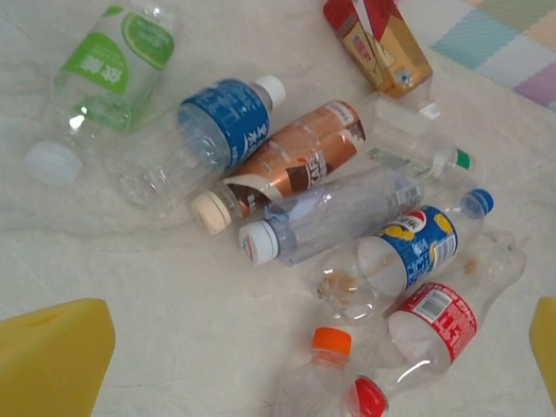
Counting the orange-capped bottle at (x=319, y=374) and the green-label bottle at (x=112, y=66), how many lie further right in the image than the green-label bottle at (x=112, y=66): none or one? one
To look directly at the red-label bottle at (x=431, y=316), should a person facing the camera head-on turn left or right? left
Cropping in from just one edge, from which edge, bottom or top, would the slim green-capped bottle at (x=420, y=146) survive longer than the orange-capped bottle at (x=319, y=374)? bottom
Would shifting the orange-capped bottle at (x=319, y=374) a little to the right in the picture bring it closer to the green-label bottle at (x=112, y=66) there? no
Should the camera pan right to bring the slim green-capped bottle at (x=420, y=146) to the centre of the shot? yes
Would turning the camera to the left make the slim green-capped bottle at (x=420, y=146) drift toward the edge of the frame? yes
